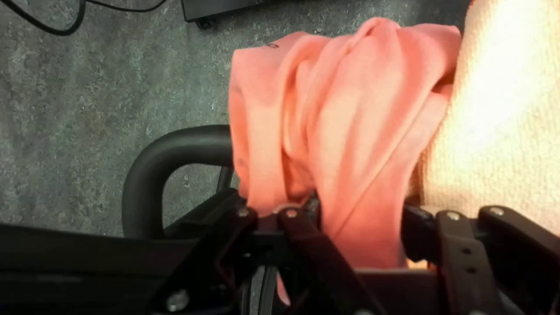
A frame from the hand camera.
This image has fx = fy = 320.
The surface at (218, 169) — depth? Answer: approx. 91 cm
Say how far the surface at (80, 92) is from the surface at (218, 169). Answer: approx. 48 cm
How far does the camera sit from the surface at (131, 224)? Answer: approx. 21 cm
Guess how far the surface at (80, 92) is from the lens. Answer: approx. 96 cm
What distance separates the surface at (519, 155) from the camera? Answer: approx. 13 cm
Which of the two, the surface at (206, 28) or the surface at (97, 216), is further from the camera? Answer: the surface at (97, 216)
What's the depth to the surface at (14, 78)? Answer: approx. 99 cm
